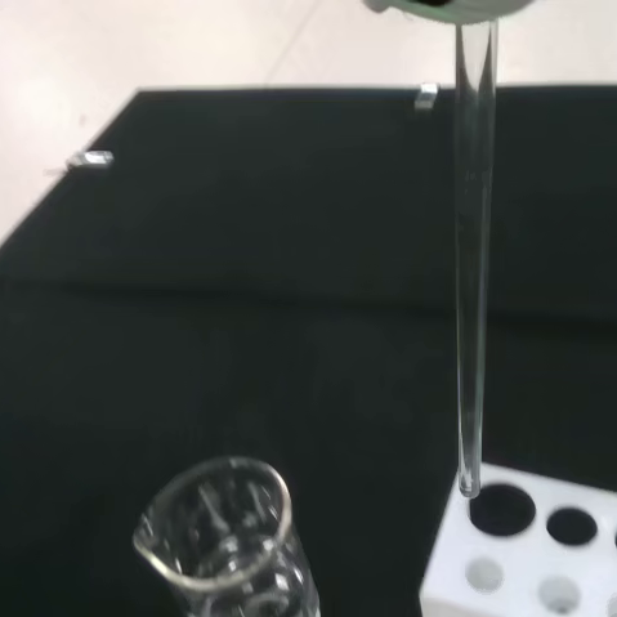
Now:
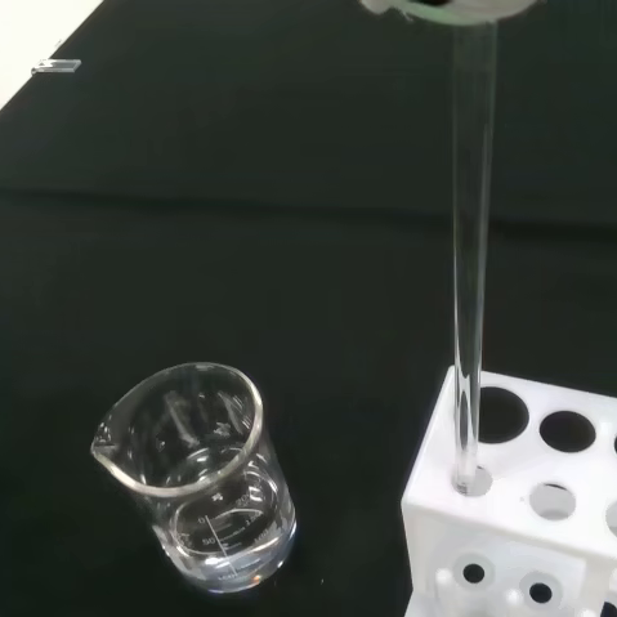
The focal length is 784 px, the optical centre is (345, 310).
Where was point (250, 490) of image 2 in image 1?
[278, 581]
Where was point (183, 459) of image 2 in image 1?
[215, 547]
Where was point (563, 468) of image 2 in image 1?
[568, 561]
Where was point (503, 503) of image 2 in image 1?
[513, 596]
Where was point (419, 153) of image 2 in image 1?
[430, 247]
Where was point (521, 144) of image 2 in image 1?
[525, 239]
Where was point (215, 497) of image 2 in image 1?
[246, 588]
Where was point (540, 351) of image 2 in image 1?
[547, 440]
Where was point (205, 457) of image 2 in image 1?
[235, 547]
